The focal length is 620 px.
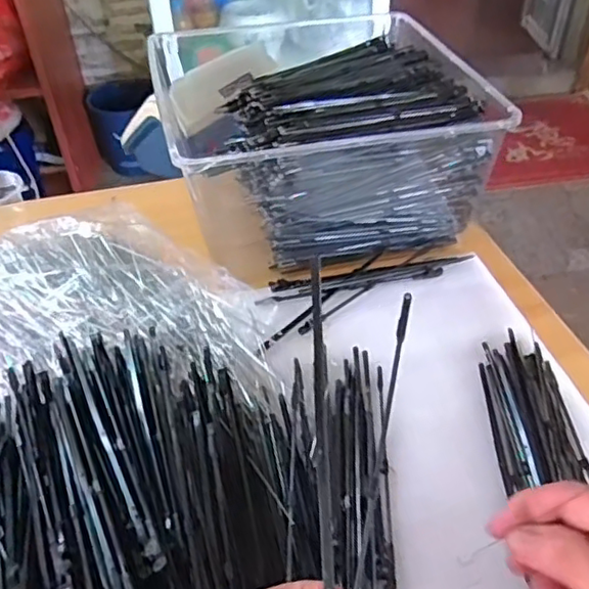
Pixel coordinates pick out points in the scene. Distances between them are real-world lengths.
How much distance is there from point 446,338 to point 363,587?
22.5 centimetres

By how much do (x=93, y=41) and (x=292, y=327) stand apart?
1.848m

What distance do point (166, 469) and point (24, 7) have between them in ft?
4.599

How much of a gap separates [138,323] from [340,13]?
1.382 metres

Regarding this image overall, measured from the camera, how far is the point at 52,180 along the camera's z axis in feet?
6.066

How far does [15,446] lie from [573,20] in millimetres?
2755

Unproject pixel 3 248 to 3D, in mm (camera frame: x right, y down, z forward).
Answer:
(-256, -40, 559)

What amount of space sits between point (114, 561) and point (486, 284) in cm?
38.9

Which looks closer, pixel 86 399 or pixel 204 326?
pixel 86 399

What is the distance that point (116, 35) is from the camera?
6.675ft

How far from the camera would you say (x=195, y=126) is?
2.976ft

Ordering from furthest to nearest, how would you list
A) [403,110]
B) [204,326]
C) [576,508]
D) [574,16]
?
[574,16] → [403,110] → [204,326] → [576,508]

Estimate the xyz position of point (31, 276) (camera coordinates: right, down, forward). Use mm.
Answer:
(-221, -15, 533)

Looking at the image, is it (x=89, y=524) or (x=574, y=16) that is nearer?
(x=89, y=524)

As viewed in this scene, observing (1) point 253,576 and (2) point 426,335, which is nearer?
(1) point 253,576

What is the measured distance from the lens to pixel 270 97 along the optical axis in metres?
0.632

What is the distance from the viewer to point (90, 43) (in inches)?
80.15

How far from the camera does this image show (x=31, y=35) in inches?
57.92

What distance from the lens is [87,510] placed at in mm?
350

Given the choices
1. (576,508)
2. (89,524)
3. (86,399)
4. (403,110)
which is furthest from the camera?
(403,110)

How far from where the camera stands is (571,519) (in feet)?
0.938

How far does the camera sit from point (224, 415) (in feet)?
1.419

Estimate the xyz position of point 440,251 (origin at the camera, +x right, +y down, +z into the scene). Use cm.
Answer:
(14.7, -4.4, 62.5)
